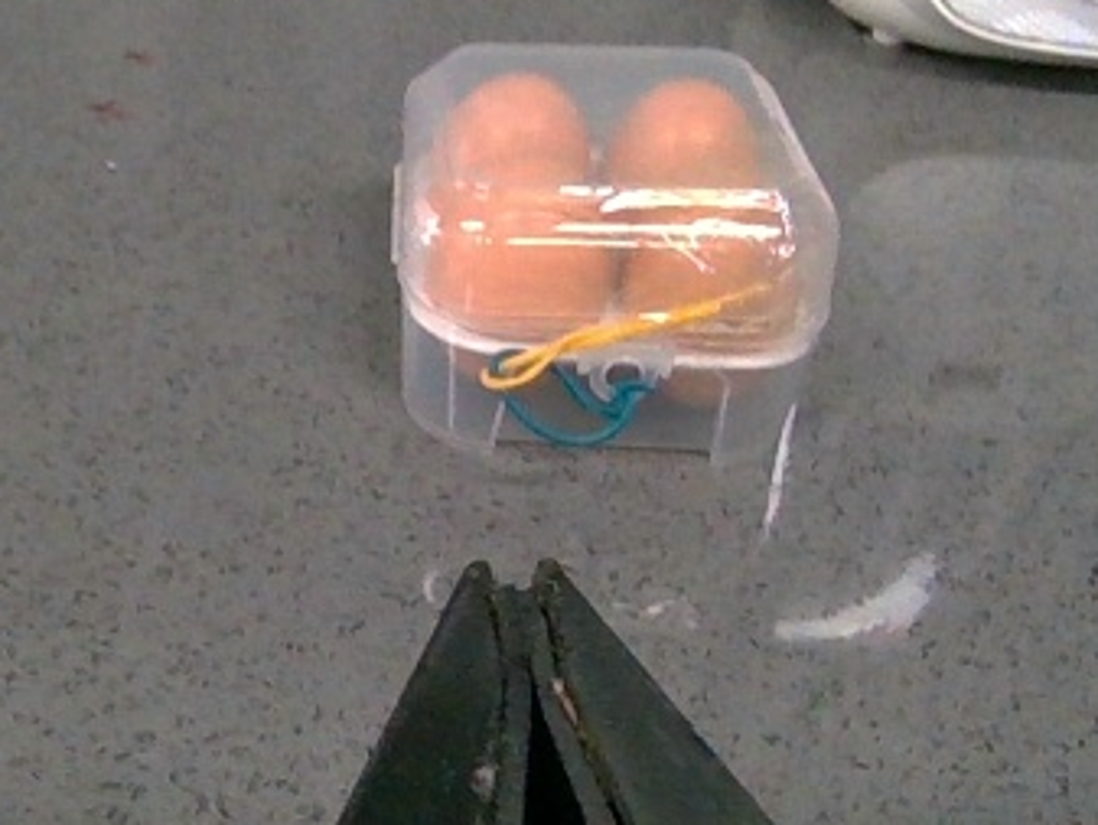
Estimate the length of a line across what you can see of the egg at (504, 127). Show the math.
Actual span: about 3.7 cm
Endpoints: (441, 127), (584, 127)
Apparent span = 584 - 441 = 143 px
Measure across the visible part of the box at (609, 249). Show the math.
Actual span: about 10.1 cm
Endpoints: (395, 238), (831, 262)
Apparent span = sqrt((831 - 395)^2 + (262 - 238)^2) = 437 px
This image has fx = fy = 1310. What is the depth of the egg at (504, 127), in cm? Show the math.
Distance from the camera = focal length * actual span / apparent span = 1310 * 3.7 / 143 = 33.9 cm
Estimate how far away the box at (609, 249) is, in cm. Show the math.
Distance from the camera = focal length * actual span / apparent span = 1310 * 10.1 / 437 = 30.3 cm
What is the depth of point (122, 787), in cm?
23.0
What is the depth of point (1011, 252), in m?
0.407
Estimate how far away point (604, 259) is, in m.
0.294
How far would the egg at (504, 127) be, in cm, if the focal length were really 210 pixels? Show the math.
Distance from the camera = focal length * actual span / apparent span = 210 * 3.7 / 143 = 5.4 cm
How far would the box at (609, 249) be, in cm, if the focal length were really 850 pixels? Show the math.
Distance from the camera = focal length * actual span / apparent span = 850 * 10.1 / 437 = 19.6 cm
